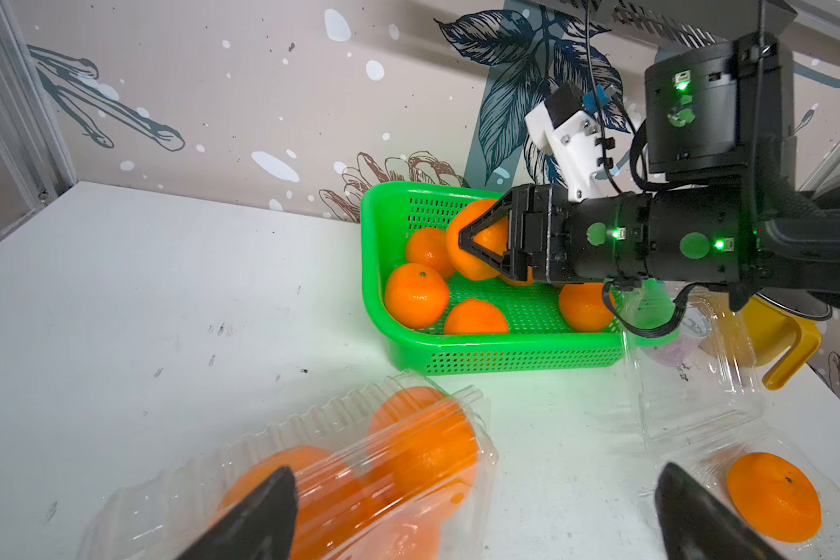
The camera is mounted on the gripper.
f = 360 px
Should the hand be moved left or right to match up with the green basket seen at (401,207)?

left

How far forward of the tool tip is the green basket seen at (401,207), along the tool axis (centimeters)?

about 42.2 cm

